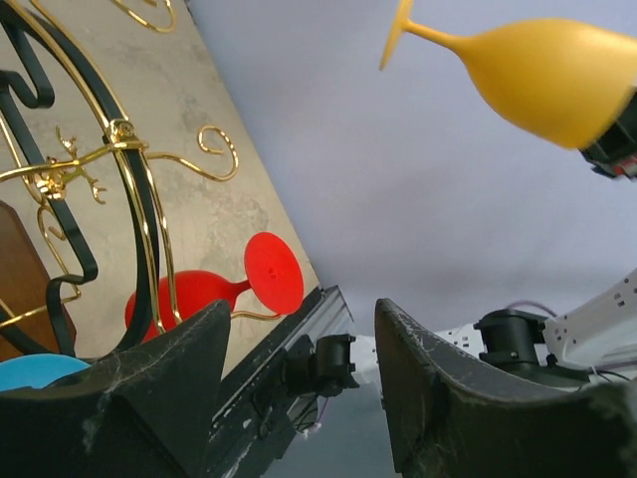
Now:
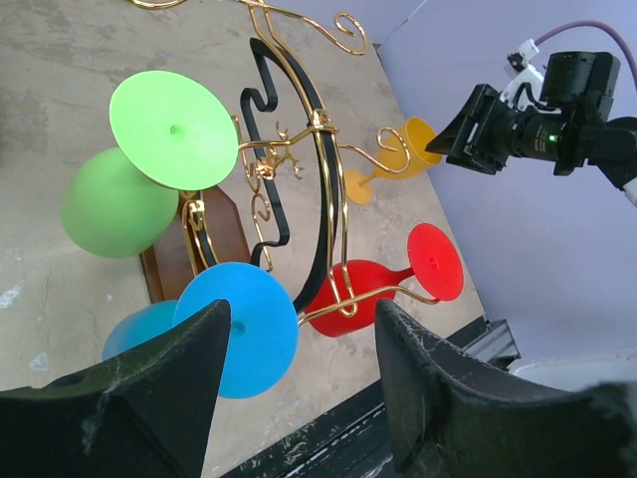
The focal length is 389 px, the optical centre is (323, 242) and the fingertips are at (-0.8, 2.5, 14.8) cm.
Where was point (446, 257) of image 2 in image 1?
[285, 265]
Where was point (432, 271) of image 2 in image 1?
[271, 283]
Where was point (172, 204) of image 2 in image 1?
out of view
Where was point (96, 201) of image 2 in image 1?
out of view
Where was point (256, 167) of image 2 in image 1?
[35, 181]
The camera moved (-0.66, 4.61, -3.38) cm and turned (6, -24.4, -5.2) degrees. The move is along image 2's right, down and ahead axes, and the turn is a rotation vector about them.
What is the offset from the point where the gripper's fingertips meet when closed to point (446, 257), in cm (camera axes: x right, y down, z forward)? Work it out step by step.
Same point in image 1: (285, 265)
Lens distortion: small
With the camera's turn undone = (285, 265) rotated by (-6, 24.4, 5.2) degrees = (452, 313)
Shift in y = 313 - 257 = 56 px
Pixels from centre = 313 - 242 = 71 px
Depth = (focal length × move down - pixels from centre × move ahead) / shift = (389 × 4.61 - 71 × (-3.38)) / 56 = (1793.29 - (-239.98)) / 56 = 2033.27 / 56 = 36.3 cm
Right of the camera = (x - centre x) × depth / focal length = (446 - 323) × 36.3 / 389 = 11.5 cm
Down from the camera = (y - centre y) × depth / focal length = (257 - 242) × 36.3 / 389 = 1.4 cm
Offset = (right, down, depth) - fingertips = (11.5, 1.4, 36.3) - (-0.8, 2.5, 14.8) = (12.3, -1.1, 21.5) cm
Would the fingertips close on that exact spot? no
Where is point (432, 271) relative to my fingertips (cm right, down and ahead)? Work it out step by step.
Same point in image 1: (271, 283)
Lens distortion: small
With the camera's turn undone = (271, 283) rotated by (-6, 24.4, 5.2) degrees = (435, 330)
Shift in y = 330 - 271 = 59 px
Pixels from centre = 330 - 242 = 88 px
Depth = (focal length × move down - pixels from centre × move ahead) / shift = (389 × 4.61 - 88 × (-3.38)) / 59 = (1793.29 - (-297.44)) / 59 = 2090.73 / 59 = 35.4 cm
Right of the camera = (x - centre x) × depth / focal length = (432 - 323) × 35.4 / 389 = 9.9 cm
Down from the camera = (y - centre y) × depth / focal length = (271 - 242) × 35.4 / 389 = 2.6 cm
Offset = (right, down, depth) - fingertips = (9.9, 2.6, 35.4) - (-0.8, 2.5, 14.8) = (10.7, 0.1, 20.6) cm
Would the fingertips close on that exact spot? no
